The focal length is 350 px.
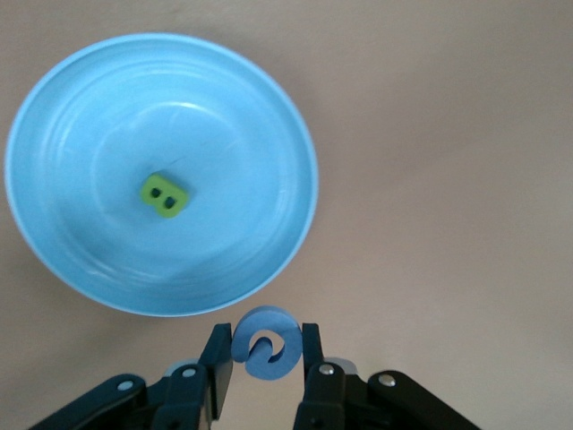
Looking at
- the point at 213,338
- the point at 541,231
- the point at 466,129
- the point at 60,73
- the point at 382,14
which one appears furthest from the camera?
the point at 541,231

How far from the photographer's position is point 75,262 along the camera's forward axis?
0.240m

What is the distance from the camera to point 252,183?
26.3 centimetres

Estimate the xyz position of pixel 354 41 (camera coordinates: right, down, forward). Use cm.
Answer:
(4.7, -12.5, 24.6)

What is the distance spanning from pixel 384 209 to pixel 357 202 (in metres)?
0.027

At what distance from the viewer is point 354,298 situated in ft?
1.102

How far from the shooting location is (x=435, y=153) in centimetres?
29.6

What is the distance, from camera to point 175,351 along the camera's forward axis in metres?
0.309

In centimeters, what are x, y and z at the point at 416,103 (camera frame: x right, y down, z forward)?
(10.2, -9.0, 27.5)

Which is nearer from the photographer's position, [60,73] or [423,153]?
[60,73]

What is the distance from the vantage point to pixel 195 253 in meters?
0.271

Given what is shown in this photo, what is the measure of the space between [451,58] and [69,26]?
265 millimetres

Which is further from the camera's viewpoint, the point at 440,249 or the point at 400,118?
the point at 440,249

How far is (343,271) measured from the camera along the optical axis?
320 mm

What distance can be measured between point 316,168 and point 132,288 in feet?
0.541

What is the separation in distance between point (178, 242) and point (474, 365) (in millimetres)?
385

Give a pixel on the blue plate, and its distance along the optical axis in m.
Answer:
(53, 259), 0.230 m

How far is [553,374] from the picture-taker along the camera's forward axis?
0.471 metres
